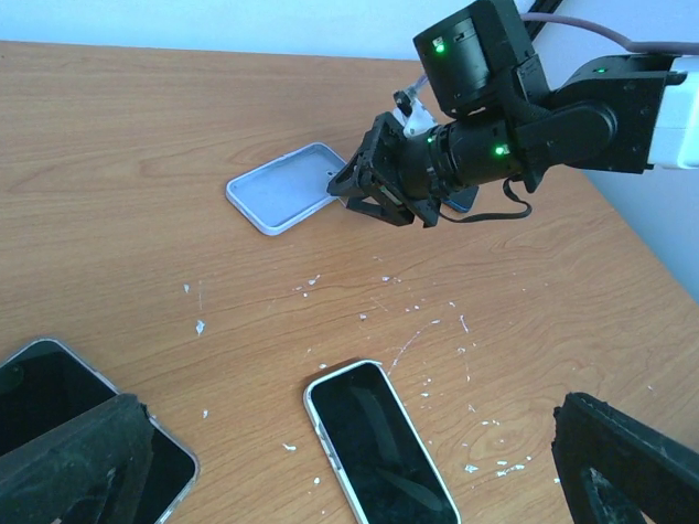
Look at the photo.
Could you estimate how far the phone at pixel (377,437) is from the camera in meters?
0.344
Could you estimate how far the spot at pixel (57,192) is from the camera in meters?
0.378
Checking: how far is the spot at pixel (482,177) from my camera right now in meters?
0.335
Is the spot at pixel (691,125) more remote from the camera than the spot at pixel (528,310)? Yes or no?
no
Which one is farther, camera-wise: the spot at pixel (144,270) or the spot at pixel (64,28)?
spot at pixel (64,28)
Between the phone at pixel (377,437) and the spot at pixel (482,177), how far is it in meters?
0.222
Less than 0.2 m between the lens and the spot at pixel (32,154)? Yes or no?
no
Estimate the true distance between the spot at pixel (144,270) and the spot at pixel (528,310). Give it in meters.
0.411
